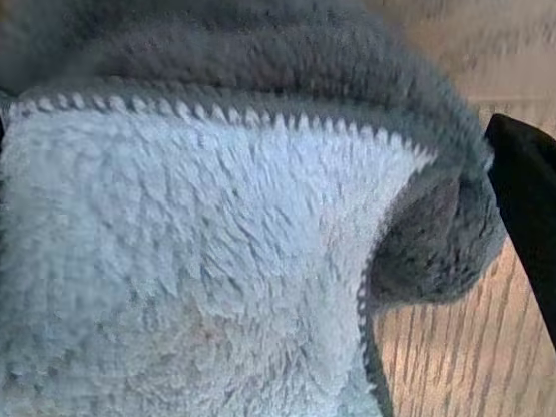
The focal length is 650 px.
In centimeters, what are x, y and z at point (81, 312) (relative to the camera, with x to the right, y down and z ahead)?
(-2.9, 1.5, 9.5)

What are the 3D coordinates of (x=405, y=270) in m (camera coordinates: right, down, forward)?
(0.024, 0.012, 0.135)

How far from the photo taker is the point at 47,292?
0.09m

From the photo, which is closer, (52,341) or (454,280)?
(52,341)

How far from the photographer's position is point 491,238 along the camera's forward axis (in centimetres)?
13.6

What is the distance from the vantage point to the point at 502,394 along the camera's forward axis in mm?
206

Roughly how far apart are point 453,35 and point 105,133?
0.273ft

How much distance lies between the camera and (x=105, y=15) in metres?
0.12

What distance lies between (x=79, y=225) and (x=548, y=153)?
0.255 ft

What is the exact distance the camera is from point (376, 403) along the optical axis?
0.12m

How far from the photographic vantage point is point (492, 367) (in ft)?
0.65

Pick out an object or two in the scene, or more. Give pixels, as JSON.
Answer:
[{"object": "crumpled grey-blue plush cloth", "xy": [191, 269]}]

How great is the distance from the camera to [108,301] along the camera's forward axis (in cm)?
9.5

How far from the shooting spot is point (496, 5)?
0.14 metres

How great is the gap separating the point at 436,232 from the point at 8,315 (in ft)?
0.26

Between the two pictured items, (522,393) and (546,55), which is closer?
(546,55)

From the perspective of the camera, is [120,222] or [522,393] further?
[522,393]
